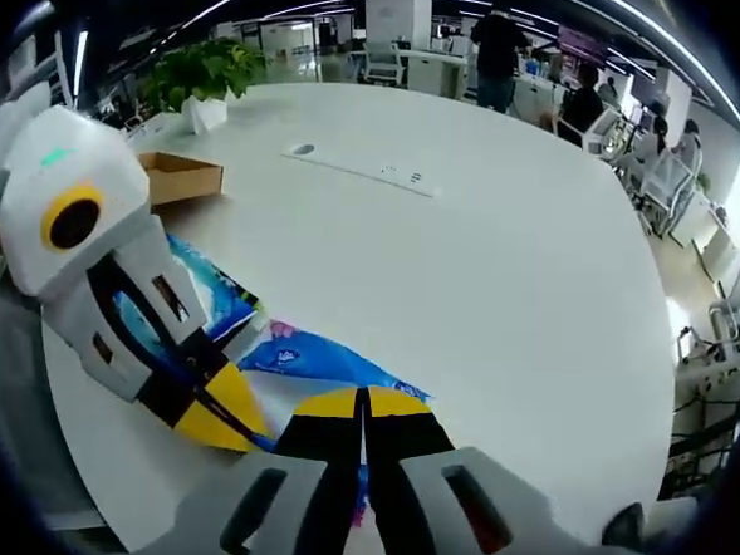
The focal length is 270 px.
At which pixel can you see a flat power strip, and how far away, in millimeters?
(361, 167), 381 millimeters

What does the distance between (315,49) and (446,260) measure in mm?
6214

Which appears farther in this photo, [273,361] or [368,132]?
[368,132]

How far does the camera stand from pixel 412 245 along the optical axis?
0.912ft

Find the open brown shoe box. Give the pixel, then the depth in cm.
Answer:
(180, 176), 24.9 cm

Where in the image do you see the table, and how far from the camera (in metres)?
(511, 289), 0.242 metres

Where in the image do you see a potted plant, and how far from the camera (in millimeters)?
[204, 70], 412 millimeters

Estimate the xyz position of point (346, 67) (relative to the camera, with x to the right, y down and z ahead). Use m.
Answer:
(-0.428, -4.086, 3.934)

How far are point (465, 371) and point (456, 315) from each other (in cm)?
5.2

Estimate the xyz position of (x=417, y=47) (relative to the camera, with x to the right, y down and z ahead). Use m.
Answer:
(0.946, -4.315, 3.500)

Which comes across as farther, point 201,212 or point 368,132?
point 368,132

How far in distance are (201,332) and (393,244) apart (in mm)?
211

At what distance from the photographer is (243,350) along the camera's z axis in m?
0.19

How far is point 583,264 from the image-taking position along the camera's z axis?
0.865 ft

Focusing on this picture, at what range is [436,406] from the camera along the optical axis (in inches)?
6.97

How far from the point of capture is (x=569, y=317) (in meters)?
0.22

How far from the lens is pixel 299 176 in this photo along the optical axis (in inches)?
14.46

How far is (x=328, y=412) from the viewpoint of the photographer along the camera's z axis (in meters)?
0.08

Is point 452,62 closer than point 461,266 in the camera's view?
No

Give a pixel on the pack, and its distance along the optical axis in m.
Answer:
(323, 358), 0.154 m

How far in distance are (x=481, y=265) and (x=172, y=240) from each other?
1.102ft

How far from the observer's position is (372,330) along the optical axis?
217 millimetres
